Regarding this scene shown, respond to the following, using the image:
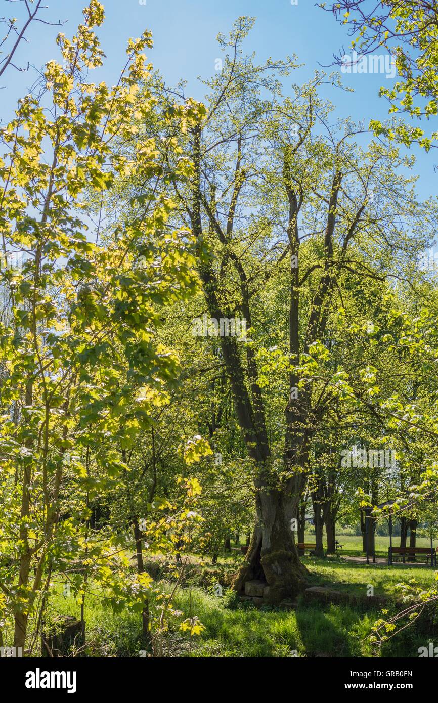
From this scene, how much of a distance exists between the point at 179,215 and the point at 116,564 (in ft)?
33.3

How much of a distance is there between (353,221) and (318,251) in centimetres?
223

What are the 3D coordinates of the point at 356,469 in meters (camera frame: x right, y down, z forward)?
(5.49, 4.70, 22.36)

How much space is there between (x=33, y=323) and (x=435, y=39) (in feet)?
17.7

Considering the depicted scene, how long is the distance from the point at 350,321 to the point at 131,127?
724cm

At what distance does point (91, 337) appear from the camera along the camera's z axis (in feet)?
13.2

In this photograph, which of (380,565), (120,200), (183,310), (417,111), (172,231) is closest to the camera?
(172,231)

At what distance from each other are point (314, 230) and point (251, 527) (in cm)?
782

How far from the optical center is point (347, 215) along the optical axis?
14.3 metres

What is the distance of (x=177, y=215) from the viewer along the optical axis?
13156mm

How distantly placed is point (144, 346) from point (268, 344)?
16518mm

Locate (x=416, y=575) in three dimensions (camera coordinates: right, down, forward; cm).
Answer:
(534, 606, 1518)

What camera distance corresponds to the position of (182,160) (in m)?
4.77

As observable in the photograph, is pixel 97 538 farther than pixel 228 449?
No

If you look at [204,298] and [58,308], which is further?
[204,298]

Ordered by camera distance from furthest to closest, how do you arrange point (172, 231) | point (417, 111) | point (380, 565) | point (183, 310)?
point (380, 565)
point (183, 310)
point (417, 111)
point (172, 231)

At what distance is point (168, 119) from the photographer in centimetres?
477

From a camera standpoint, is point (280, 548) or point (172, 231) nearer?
point (172, 231)

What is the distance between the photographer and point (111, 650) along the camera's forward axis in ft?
30.9

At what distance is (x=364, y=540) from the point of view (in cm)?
3494

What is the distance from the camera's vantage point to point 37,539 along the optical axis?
4.59 m

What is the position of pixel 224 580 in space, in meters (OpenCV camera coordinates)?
(0.14, 6.01, 14.71)

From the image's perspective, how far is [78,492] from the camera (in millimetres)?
4945
